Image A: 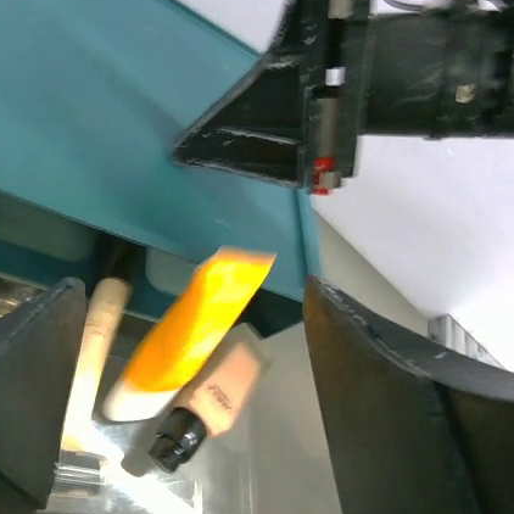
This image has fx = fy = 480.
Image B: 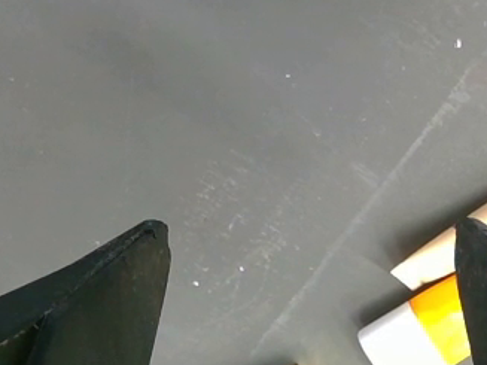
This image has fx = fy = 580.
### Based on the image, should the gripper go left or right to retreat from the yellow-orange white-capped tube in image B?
left

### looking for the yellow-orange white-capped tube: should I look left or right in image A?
left

